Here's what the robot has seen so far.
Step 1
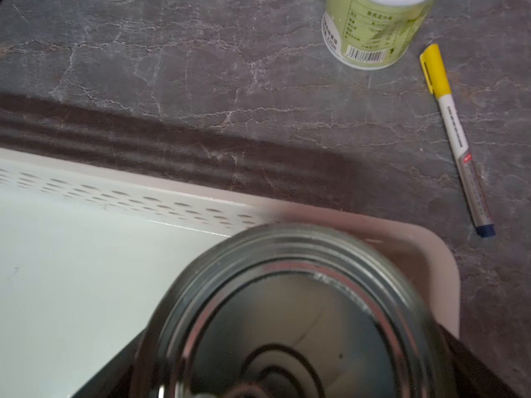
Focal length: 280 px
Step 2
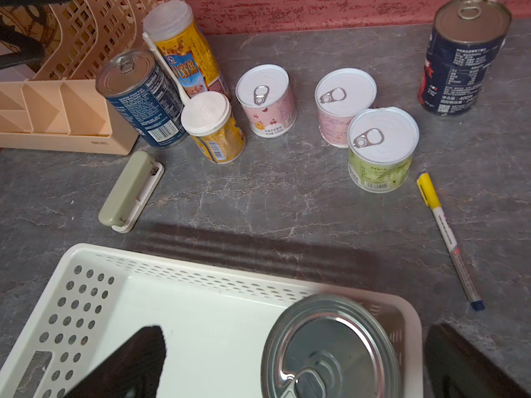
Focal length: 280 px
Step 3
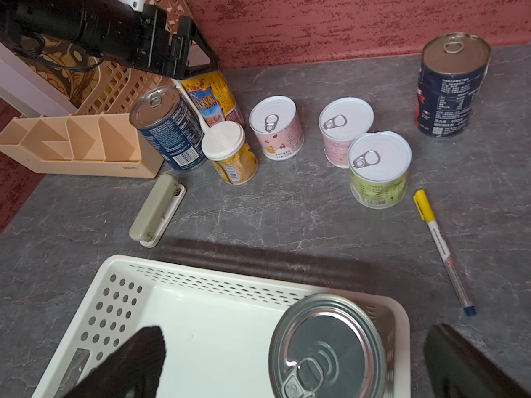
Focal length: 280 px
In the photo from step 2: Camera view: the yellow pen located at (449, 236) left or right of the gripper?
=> right
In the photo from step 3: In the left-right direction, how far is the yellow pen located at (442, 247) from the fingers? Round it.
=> right 7 inches
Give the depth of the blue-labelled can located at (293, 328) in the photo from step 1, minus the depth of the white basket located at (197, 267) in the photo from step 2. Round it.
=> -7 inches
